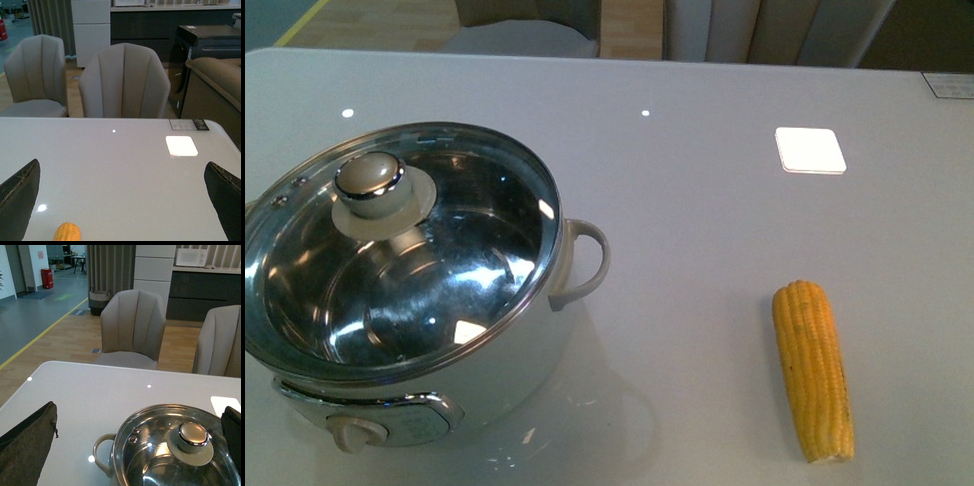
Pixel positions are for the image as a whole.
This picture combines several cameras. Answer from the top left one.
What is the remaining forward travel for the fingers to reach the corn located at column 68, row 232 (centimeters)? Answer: 14.3 centimeters
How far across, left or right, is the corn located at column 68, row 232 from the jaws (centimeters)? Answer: left: 7.9 centimeters
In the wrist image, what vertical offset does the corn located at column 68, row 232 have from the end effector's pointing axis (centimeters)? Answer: down: 29.5 centimeters
